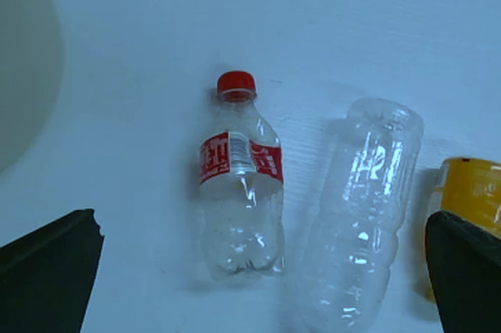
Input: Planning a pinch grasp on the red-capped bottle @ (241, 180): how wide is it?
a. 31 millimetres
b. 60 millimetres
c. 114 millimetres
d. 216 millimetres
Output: b. 60 millimetres
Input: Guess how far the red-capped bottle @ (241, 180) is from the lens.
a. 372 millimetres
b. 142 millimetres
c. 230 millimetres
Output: a. 372 millimetres
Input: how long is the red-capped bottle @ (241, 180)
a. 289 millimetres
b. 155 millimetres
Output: b. 155 millimetres
